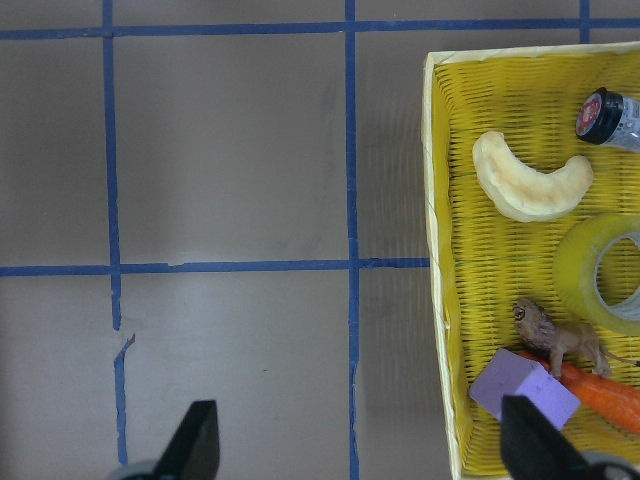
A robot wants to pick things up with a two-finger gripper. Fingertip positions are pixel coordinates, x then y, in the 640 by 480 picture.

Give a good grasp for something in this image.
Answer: [[511, 232], [531, 158]]

